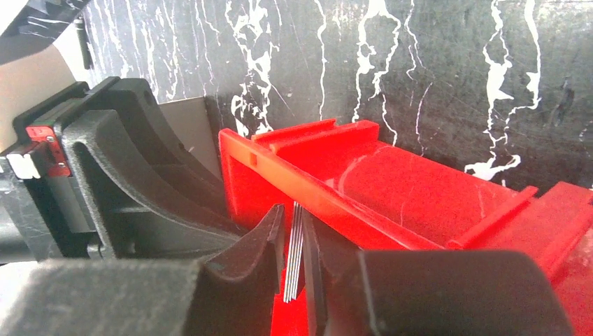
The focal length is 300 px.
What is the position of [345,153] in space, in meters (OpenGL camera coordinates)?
(0.024, 0.009, -0.149)

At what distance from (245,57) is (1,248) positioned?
18.5 centimetres

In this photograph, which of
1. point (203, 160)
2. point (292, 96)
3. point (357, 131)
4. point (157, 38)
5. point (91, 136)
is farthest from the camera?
point (157, 38)

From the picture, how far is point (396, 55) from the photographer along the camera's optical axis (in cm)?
15.2

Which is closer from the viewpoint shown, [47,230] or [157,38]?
[47,230]

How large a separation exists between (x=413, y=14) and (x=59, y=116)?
0.503 ft

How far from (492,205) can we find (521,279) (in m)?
0.10

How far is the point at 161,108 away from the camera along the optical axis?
254 mm

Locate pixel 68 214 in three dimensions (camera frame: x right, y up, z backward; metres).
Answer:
(-0.089, -0.017, -0.117)

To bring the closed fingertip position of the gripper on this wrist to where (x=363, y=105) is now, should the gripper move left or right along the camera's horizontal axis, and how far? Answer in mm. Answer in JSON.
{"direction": "right", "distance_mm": 40}

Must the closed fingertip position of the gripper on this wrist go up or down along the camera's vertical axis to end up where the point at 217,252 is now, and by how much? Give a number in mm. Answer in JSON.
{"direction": "down", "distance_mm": 23}

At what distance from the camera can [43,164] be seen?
0.10m

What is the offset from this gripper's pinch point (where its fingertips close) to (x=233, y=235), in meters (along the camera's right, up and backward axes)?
(-0.030, -0.013, -0.004)

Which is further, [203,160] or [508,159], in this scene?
[203,160]

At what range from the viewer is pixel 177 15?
295 mm

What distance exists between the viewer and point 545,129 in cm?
11.7

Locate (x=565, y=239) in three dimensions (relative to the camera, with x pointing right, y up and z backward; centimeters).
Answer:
(7.8, -2.0, -8.7)

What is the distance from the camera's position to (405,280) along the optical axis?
0.03 meters

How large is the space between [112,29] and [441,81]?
0.48m

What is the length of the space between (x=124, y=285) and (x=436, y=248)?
73 mm

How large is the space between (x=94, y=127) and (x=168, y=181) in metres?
0.06

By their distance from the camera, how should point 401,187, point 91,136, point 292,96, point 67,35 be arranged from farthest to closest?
point 67,35 > point 292,96 > point 401,187 > point 91,136

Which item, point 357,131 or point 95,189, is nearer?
point 95,189

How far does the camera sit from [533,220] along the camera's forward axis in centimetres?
9.5

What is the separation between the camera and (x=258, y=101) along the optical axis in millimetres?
243

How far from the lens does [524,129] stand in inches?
4.81

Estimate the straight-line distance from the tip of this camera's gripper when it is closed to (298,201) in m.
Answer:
0.04
